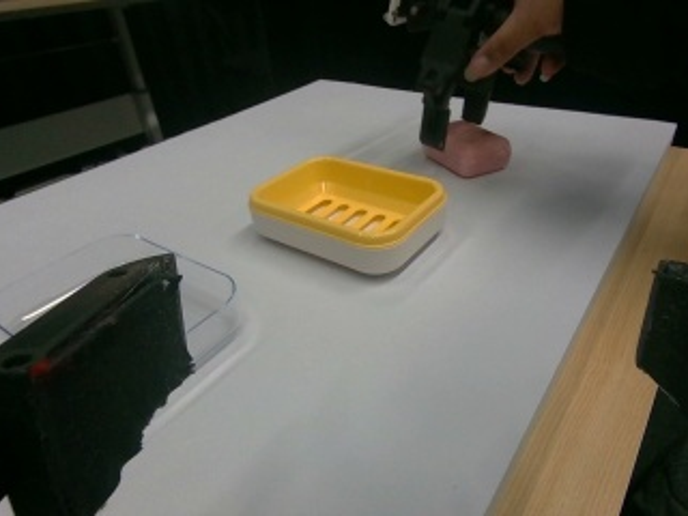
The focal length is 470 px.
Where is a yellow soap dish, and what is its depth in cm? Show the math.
Location: (347, 211)
Endpoints: (253, 192), (435, 234)
Span in pixels = √((435 - 253)² + (234 - 192)²) = 187 px
Physical span ≈ 13.8 cm
Distance = focal length · physical span / span in pixels = 470 · 13.8 / 187 = 34.7 cm
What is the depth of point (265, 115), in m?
0.622
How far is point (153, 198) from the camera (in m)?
0.432
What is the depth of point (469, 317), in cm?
27.3
